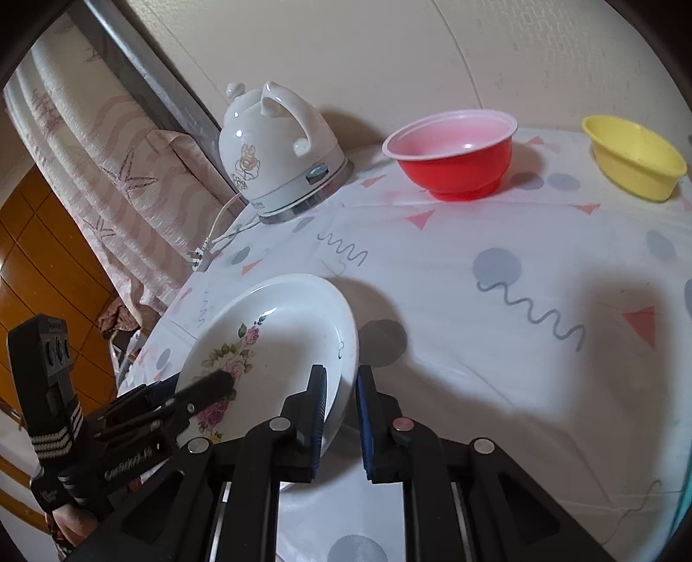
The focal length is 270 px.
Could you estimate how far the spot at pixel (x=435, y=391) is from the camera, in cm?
Around 11.3 cm.

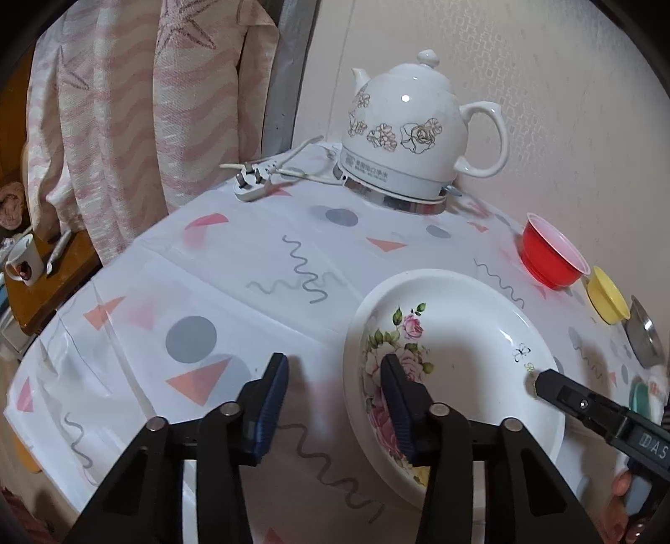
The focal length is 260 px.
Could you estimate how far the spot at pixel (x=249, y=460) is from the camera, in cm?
Around 6.4 cm.

